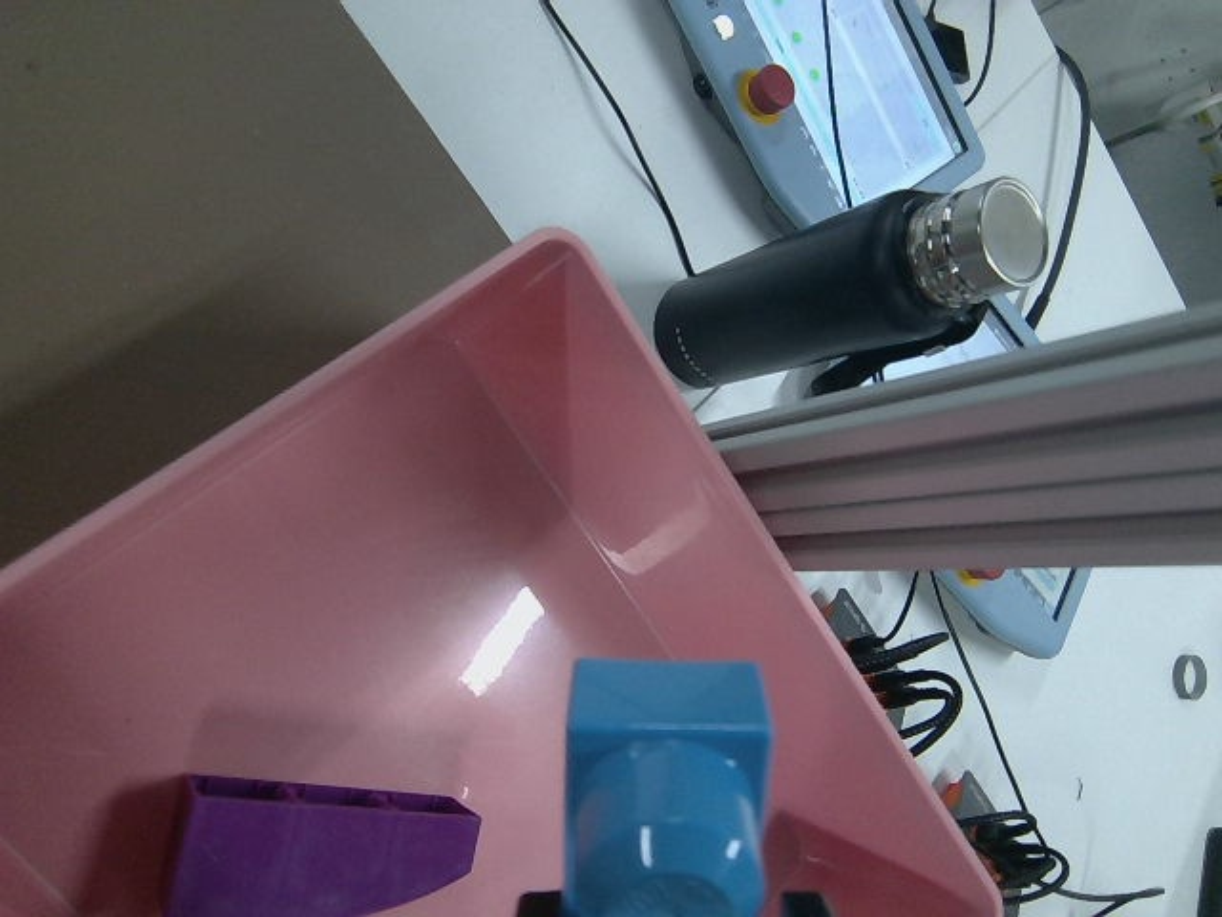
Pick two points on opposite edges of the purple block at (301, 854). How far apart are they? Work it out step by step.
Physical span ≈ 9.6 cm
Opposite edges: (176, 844), (471, 868)
Span in pixels = sqrt((471 - 176)^2 + (868 - 844)^2) = 296 px
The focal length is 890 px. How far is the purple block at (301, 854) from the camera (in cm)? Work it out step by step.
Distance from the camera = focal length * physical span / span in pixels = 890 * 9.6 / 296 = 28.9 cm
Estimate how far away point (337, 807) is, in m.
0.29
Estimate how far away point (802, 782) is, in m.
0.39
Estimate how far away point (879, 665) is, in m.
0.56
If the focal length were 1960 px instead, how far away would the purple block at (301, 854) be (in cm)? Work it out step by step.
Distance from the camera = focal length * physical span / span in pixels = 1960 * 9.6 / 296 = 63.6 cm
